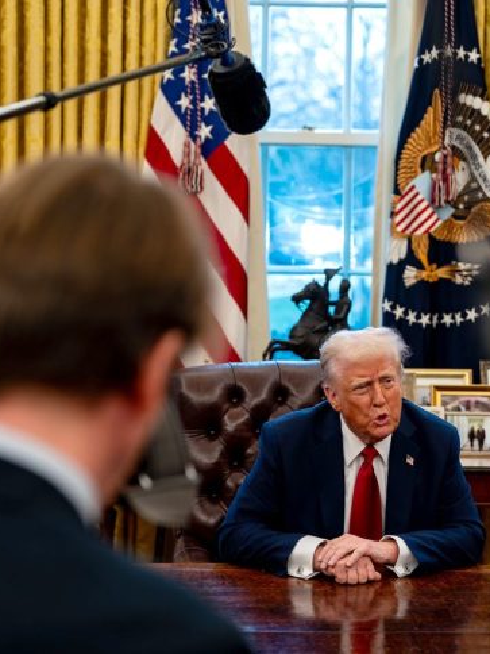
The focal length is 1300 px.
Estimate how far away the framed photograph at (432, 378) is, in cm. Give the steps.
Opposite edges: (403, 381), (472, 382)
True size ≈ 25.8 cm
Size in the image = √((472 − 403)² + (382 − 381)²) = 69 px
Distance = focal length × true size ÷ size in the image = 1300 × 25.8 ÷ 69 = 486.1 cm
